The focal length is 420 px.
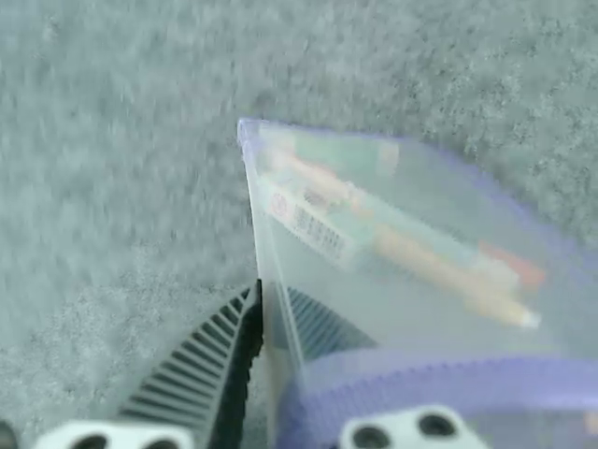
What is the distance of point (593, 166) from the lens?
29.4 centimetres

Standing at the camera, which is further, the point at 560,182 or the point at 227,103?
the point at 560,182

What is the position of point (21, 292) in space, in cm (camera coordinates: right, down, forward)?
(-15.8, 3.9, 24.2)

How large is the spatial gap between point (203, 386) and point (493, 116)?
0.272 meters

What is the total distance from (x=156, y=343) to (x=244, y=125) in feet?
0.462

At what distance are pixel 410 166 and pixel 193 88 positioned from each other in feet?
0.463

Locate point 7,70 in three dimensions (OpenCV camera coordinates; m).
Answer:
(-0.170, -0.090, 0.247)

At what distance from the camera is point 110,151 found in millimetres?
252

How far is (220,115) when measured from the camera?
262 mm

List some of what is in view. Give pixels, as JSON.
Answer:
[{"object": "pouch", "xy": [392, 281]}]

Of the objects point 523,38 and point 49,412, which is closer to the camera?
point 49,412

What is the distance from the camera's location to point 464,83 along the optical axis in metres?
0.285

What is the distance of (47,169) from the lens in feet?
0.811

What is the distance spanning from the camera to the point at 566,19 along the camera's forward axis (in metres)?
0.297

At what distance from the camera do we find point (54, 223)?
24.6 cm

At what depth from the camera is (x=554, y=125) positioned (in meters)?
0.292

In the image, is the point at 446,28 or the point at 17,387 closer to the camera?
the point at 17,387

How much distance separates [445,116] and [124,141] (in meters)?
0.205
